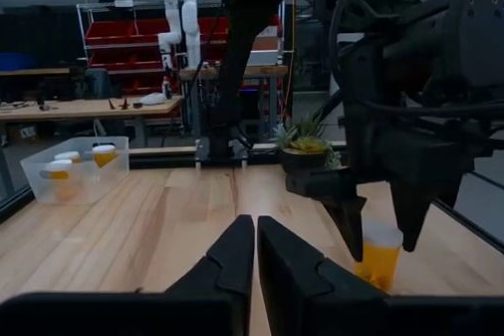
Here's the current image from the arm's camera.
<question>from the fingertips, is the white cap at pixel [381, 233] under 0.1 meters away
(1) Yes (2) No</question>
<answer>2</answer>
